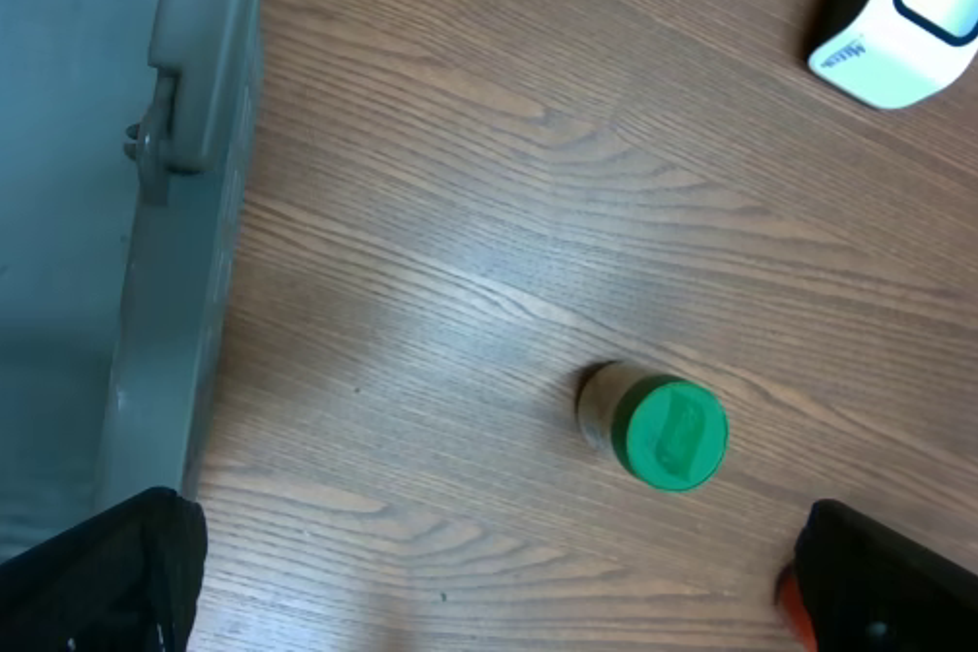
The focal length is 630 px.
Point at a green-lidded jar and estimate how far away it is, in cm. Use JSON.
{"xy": [654, 422], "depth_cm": 36.1}
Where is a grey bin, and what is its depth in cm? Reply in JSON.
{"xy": [55, 243], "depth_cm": 35.9}
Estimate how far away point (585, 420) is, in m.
0.423
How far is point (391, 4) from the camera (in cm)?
40.1
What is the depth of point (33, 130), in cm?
35.5
